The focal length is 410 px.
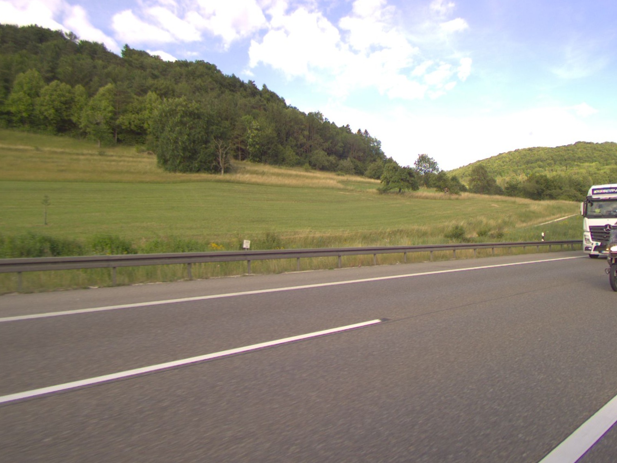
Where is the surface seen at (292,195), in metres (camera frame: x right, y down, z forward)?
(-2.88, -6.20, 73.87)

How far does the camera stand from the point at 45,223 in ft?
114

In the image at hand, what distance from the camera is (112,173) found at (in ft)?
256

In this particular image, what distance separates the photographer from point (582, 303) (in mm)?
7770

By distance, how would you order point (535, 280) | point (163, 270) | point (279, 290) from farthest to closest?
point (163, 270) > point (535, 280) > point (279, 290)

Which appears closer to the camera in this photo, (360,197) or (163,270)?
(163,270)

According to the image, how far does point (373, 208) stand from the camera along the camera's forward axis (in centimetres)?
6567

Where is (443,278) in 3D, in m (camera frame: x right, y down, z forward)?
(3.99, 1.34, 11.72)

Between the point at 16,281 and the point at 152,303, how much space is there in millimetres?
5184

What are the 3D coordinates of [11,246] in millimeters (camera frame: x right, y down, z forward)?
(-8966, 422, 12880)

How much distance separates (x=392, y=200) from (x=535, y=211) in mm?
27587

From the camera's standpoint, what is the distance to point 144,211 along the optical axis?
45210 mm

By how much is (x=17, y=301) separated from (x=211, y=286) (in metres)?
3.88

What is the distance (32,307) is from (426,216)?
180 ft

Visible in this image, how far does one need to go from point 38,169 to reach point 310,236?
198 ft

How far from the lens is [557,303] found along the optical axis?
25.6ft

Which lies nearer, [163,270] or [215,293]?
[215,293]

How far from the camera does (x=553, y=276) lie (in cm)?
1230

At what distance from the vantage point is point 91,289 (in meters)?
10.1

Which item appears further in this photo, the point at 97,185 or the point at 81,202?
the point at 97,185

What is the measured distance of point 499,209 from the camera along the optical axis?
234 ft

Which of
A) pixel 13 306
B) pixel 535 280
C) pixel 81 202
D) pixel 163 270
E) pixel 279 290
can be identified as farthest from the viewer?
pixel 81 202

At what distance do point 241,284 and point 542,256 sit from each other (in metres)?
17.9
